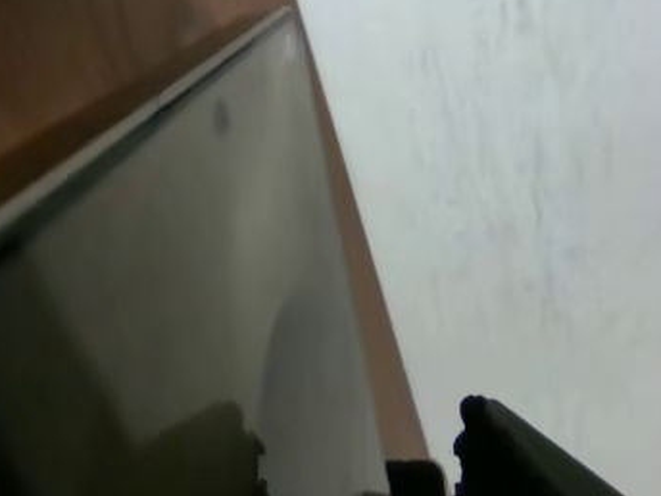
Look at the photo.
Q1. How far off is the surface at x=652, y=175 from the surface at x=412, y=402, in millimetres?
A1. Just about 369 mm.

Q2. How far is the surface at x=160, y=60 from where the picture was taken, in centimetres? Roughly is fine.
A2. Roughly 30 cm from the viewpoint.

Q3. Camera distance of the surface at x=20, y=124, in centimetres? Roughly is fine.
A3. Its depth is about 25 cm.

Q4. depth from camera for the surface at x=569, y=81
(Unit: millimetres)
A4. 348 mm.

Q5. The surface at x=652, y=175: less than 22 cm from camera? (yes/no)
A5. No.

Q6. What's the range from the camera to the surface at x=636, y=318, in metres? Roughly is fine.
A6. That's 0.44 m.

